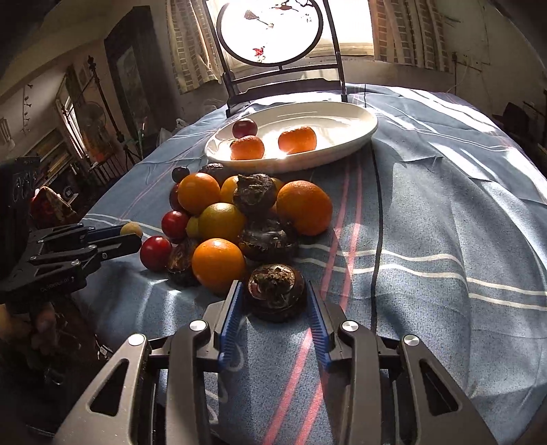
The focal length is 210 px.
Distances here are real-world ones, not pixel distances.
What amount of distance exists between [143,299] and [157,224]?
0.128m

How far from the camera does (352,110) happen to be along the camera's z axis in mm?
292

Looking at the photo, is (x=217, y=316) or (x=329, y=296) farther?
(x=329, y=296)

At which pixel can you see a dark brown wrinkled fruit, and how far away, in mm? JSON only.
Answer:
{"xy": [276, 291], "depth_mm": 112}

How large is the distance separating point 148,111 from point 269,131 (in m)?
1.616

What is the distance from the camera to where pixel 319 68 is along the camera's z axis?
0.441m

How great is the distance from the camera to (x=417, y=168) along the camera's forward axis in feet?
0.625

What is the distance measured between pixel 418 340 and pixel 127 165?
2.632m

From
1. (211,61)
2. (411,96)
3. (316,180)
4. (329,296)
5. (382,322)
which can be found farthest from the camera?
(211,61)

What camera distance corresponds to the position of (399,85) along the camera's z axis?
0.796 m

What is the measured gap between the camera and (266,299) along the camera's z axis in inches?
4.36

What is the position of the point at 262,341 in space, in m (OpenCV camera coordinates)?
(-0.007, 0.057, 0.101)

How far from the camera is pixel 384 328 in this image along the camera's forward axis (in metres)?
0.093

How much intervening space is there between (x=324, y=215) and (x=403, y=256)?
62 mm

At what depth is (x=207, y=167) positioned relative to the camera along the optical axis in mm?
208

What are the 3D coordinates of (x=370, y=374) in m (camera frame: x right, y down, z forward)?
(0.030, 0.044, 0.050)

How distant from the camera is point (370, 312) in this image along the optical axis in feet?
0.344

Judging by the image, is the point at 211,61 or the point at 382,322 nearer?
the point at 382,322
